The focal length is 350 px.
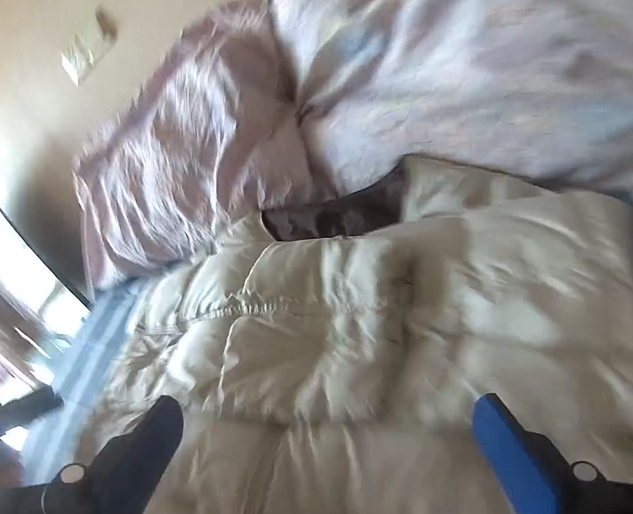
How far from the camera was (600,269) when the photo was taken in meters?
0.163

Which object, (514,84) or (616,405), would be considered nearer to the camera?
(616,405)

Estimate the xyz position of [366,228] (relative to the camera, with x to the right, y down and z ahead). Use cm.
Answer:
(5.2, -3.0, 36.8)

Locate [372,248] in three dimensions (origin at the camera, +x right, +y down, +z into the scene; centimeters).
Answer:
(4.2, -0.6, 26.1)

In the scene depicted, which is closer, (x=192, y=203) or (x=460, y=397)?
(x=460, y=397)

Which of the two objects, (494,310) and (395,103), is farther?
(395,103)

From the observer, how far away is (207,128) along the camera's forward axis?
437 mm

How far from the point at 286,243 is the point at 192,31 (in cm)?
36.1

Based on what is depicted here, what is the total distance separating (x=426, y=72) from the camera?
0.307m

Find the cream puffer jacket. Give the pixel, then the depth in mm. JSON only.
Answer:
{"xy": [359, 364], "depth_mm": 215}

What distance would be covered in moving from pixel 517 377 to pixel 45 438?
2.201 feet

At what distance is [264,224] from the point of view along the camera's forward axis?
1.404ft

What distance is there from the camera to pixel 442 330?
0.692 ft

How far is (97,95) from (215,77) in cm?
41.8

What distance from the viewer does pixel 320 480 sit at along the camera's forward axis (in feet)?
0.572

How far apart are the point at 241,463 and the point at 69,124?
88.3 cm

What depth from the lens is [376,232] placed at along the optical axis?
0.963 ft

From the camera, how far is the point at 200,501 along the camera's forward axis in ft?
0.609
